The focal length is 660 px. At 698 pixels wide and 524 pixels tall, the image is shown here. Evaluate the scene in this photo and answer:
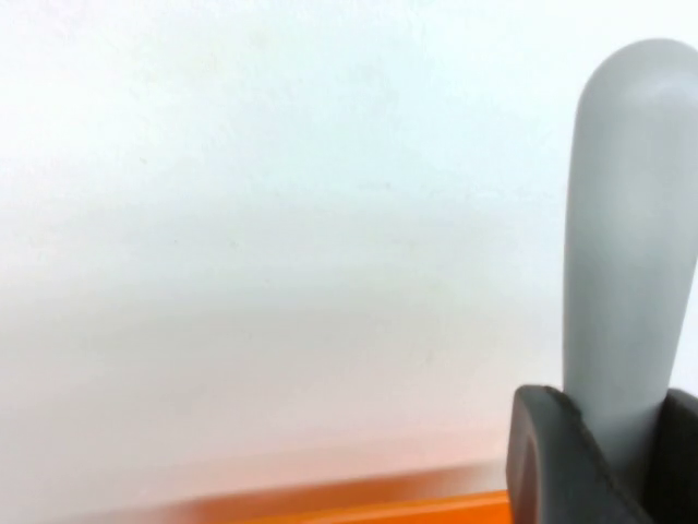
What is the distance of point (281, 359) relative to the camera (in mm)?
250

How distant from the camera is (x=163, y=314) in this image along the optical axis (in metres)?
0.228

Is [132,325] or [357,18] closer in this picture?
[357,18]

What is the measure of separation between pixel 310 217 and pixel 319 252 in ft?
0.046

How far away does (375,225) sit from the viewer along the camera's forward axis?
0.231m

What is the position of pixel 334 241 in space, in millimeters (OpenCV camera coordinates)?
(-4, -12, 230)

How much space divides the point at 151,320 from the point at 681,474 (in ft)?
0.572

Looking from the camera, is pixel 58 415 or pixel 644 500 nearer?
pixel 644 500

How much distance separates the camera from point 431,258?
0.800 feet

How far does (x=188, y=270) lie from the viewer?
0.728 ft

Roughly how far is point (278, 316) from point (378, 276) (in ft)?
0.129

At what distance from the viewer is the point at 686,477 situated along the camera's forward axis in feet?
0.321

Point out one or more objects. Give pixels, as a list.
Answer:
- grey fork (630, 217)

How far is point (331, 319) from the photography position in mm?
247

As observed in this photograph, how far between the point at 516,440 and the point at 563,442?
0.021 m

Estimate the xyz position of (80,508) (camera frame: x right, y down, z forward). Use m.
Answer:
(-0.104, 0.091, 0.263)

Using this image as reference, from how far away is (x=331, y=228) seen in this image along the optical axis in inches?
8.96

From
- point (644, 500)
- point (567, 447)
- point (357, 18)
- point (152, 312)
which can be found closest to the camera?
point (567, 447)
